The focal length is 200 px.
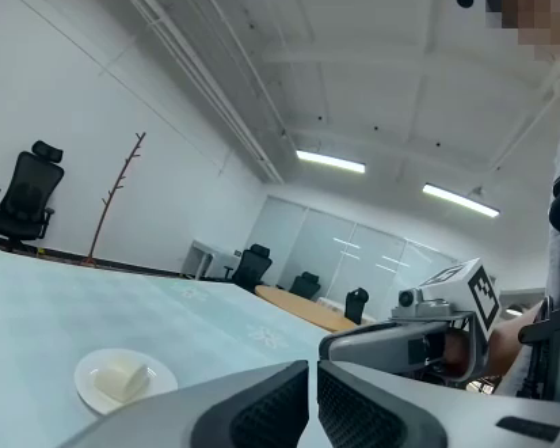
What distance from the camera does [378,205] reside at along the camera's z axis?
3.913 metres

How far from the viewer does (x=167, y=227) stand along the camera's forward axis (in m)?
3.131

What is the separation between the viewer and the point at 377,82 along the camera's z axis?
2448mm

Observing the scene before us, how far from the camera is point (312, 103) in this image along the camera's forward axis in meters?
3.432

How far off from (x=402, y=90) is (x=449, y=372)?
3.339 metres

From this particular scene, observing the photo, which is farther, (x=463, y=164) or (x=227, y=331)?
(x=463, y=164)

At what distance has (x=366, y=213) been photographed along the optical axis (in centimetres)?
394.3

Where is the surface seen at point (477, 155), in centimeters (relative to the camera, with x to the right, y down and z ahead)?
(301.0, -124.2, 234.8)

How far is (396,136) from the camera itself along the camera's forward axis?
3.113 meters

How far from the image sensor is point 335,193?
4336mm

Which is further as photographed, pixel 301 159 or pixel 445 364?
pixel 301 159

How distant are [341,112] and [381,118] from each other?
27.40 inches

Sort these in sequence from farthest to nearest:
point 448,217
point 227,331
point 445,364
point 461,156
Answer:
point 448,217 → point 461,156 → point 227,331 → point 445,364

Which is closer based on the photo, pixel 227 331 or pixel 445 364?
pixel 445 364

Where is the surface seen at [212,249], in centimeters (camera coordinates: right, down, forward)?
(-115.9, 40.4, 345.9)

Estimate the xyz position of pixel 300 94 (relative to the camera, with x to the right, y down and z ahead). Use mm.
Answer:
(290, -2244, 3345)

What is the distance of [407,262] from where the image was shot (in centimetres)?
334.3

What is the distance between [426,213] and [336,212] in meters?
1.844

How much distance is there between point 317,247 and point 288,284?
3.150 feet

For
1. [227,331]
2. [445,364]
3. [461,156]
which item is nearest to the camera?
[445,364]

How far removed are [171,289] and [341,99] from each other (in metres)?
3.528

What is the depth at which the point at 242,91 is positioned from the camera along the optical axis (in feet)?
10.513

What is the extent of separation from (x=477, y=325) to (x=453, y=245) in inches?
172.15
